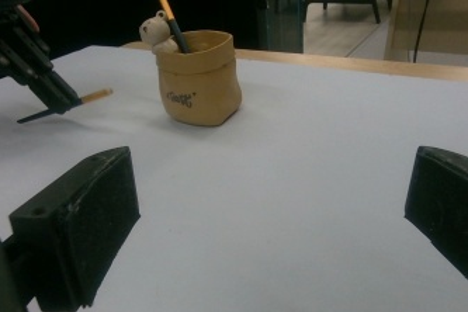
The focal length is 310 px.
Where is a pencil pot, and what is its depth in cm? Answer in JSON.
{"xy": [198, 86], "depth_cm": 28.7}
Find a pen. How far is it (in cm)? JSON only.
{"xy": [176, 31], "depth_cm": 29.4}
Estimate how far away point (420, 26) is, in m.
1.278
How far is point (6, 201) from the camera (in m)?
0.257
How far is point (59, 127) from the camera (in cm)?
35.8
